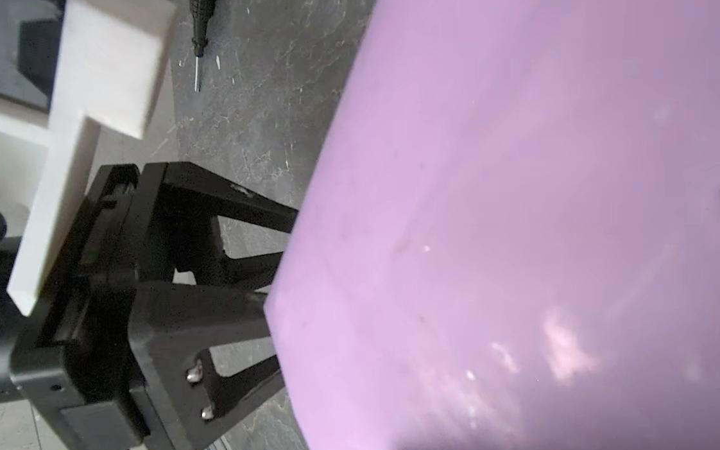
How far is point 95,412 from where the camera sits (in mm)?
129

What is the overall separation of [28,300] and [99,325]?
21 mm

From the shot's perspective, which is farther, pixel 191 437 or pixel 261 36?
pixel 261 36

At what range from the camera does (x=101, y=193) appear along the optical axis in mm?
175

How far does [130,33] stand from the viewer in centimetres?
10.8

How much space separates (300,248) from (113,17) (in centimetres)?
6.4

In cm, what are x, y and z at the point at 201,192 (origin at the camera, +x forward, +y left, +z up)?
(18.3, 6.4, 1.1)

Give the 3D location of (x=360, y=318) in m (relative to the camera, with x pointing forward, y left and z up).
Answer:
(0.089, 0.000, -0.019)

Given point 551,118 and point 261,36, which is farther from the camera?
point 261,36

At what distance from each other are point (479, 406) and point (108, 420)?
11.6 cm

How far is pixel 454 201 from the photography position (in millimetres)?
64

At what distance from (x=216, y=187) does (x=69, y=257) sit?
0.06 meters

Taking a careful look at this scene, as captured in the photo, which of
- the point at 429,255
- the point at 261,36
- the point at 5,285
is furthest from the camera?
the point at 261,36

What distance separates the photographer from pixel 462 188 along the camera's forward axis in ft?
0.20

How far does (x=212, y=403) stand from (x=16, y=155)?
0.09 meters

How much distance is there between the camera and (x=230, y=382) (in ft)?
0.55

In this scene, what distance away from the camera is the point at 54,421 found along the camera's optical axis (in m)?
0.13

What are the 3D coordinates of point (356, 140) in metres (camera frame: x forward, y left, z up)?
(0.083, 0.000, 0.015)

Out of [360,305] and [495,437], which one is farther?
[360,305]

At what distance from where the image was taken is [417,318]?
76 millimetres

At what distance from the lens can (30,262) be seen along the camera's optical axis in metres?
0.13

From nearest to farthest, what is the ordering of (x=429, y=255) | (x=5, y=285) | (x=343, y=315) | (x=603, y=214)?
1. (x=603, y=214)
2. (x=429, y=255)
3. (x=343, y=315)
4. (x=5, y=285)
